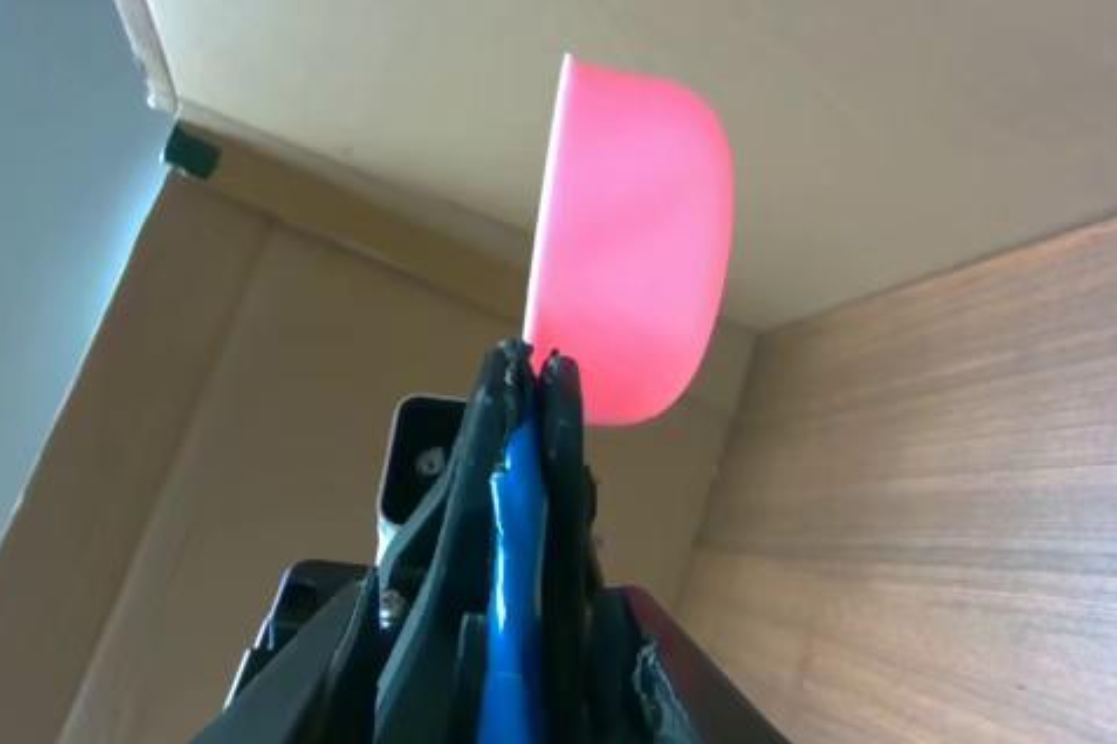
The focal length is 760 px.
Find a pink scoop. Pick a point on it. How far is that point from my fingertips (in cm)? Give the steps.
Where the fingertips would meet: at (494, 621), depth ≈ 9.5 cm
Pink scoop: at (635, 200), depth ≈ 12.7 cm
Ahead = object depth - fingertip depth = 12.7 - 9.5 = 3.2 cm
Right of the fingertips ≈ 2.3 cm
Down from the fingertips ≈ -5.9 cm
Distance = sqrt(ahead^2 + right^2 + down^2) = sqrt(3.2^2 + 2.3^2 + (-5.9)^2) = 7.1 cm
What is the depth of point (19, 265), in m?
2.65
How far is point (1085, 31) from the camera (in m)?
0.40
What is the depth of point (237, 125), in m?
0.89
